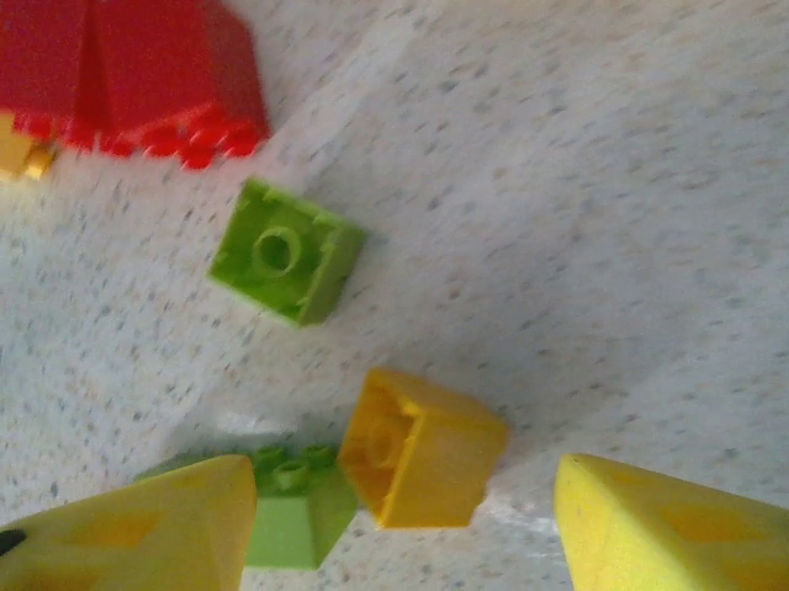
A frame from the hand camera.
In the camera image, which one lacks the other on its right side: the green brick at column 297, row 505 or the orange-yellow brick at column 422, row 450?
=> The orange-yellow brick
If the green brick at column 297, row 505 is towed to the left on screen, is it being pulled toward the orange-yellow brick at column 422, row 450?
=> No
